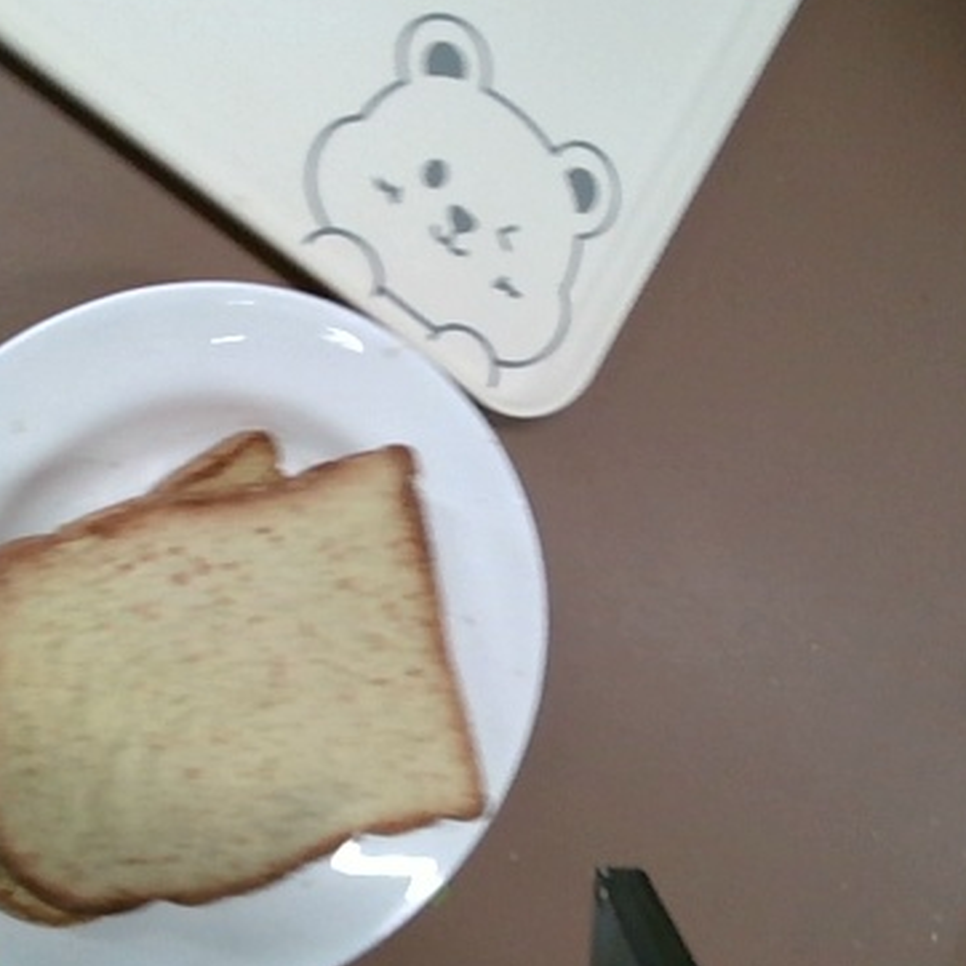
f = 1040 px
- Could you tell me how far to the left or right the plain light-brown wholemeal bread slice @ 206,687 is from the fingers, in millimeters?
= left: 33
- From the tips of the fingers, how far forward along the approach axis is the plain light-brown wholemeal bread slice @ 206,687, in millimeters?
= 126
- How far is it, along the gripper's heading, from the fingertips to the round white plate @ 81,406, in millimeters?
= 153
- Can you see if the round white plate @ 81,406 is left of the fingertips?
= yes
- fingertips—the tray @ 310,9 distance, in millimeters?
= 292
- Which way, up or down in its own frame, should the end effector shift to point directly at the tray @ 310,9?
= up
